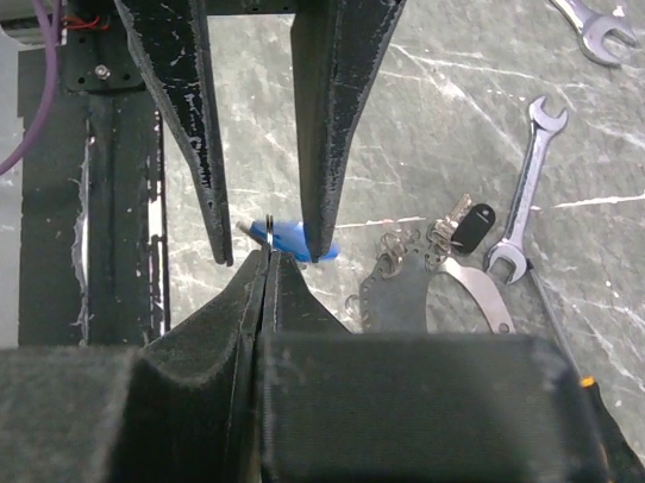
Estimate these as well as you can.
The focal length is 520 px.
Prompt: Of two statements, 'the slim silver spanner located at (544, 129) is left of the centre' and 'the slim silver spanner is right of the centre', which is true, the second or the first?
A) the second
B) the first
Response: A) the second

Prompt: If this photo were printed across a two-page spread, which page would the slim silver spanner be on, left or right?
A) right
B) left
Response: A) right

